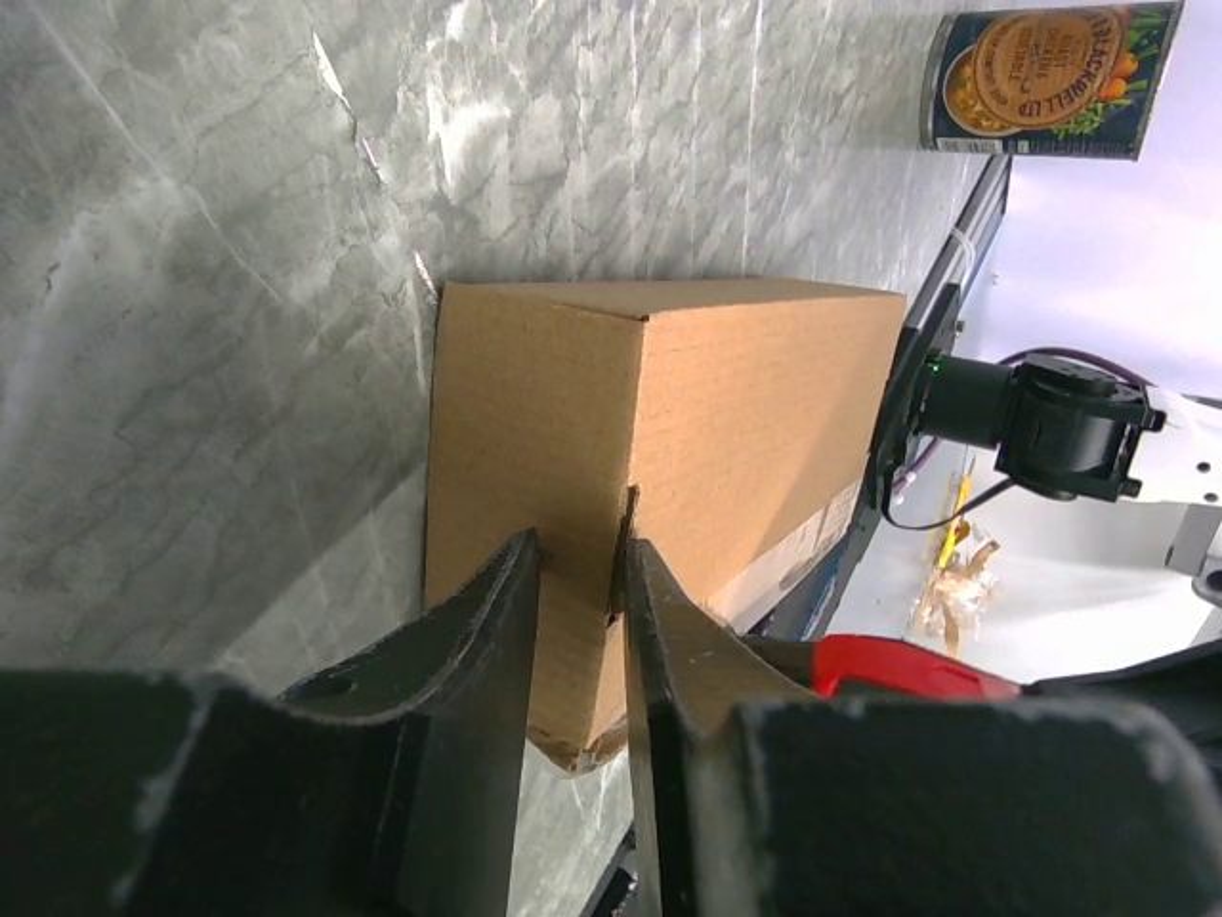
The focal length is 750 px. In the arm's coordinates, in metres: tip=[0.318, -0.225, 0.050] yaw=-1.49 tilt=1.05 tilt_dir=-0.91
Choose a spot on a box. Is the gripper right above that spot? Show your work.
Box: pixel (711, 400)
Going straight down, the gripper lands at: (576, 551)
Error right in the image ≈ 0.033 m
Error up in the image ≈ 0.025 m
Image right, in the arm's axes = (cos(yaw), sin(yaw)) = (cos(-1.49), sin(-1.49)) = (0.081, -0.997)
Image up, in the arm's axes = (-sin(yaw), cos(yaw)) = (0.997, 0.081)
Move = error right × image right + error up × image up = 0.033 × (0.081, -0.997) + 0.025 × (0.997, 0.081) = (0.028, -0.031) m
Target = tip + move = (0.318, -0.225) + (0.028, -0.031) = (0.346, -0.256) m
Distance to move = √(0.028² + (-0.031)²) = 0.042 m
Lined up (within 0.02 m)? 0.042 ≥ 0.02, so no
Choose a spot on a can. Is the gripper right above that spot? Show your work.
Can: pixel (1020, 81)
Going straight down, the gripper lands at: (576, 551)
Error right in the image ≈ 0.372 m
Error up in the image ≈ 0.115 m
Image right, in the arm's axes = (cos(yaw), sin(yaw)) = (cos(-1.49), sin(-1.49)) = (0.081, -0.997)
Image up, in the arm's axes = (-sin(yaw), cos(yaw)) = (0.997, 0.081)
Move = error right × image right + error up × image up = 0.372 × (0.081, -0.997) + 0.115 × (0.997, 0.081) = (0.145, -0.362) m
Target = tip + move = (0.318, -0.225) + (0.145, -0.362) = (0.463, -0.587) m
Distance to move = √(0.145² + (-0.362)²) = 0.390 m
Lined up (within 0.02 m)? 0.390 ≥ 0.02, so no
